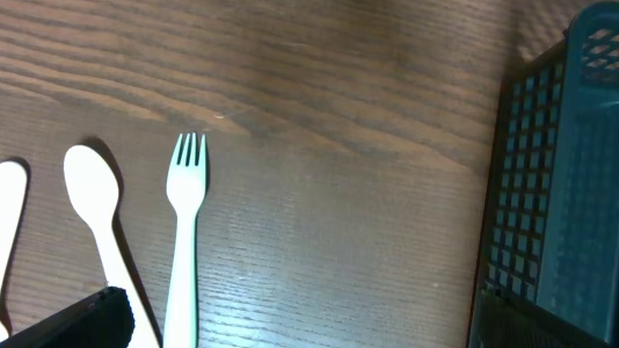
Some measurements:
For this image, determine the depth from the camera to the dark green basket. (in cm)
27.2 cm
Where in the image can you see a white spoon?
(103, 239)
